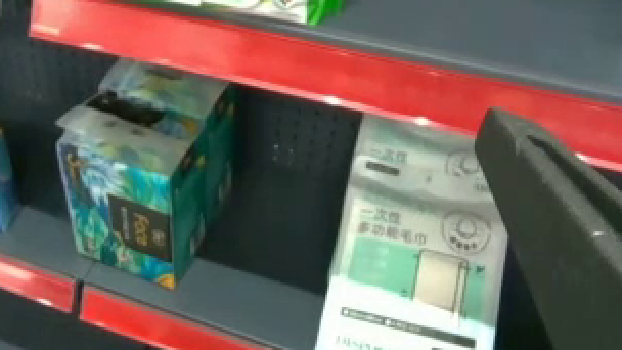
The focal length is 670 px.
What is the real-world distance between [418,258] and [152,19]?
401 millimetres

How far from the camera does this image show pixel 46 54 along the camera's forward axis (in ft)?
2.737

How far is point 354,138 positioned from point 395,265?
176mm

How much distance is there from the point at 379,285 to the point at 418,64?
329mm

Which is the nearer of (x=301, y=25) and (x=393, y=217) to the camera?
(x=301, y=25)

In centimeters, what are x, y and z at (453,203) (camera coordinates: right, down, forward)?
(14.6, 3.0, 76.6)

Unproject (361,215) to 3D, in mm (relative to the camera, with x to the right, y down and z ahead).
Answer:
(49, 44, 753)

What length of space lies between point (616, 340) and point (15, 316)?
115.2 centimetres

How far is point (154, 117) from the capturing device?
0.687 metres

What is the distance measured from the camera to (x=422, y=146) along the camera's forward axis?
78.5 centimetres

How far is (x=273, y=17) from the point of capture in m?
0.475

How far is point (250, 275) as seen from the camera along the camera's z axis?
2.635 ft

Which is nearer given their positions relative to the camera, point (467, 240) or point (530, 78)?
point (530, 78)

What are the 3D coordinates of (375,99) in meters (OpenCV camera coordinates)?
(0.041, -0.052, 0.474)

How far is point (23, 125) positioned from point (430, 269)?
1.850 ft

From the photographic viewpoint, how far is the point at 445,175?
2.543 feet

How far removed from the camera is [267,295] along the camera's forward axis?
2.579 feet

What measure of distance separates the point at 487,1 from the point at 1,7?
37.6 centimetres

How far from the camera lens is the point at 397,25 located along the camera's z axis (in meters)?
0.488

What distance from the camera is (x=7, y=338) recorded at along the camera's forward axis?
106.2cm
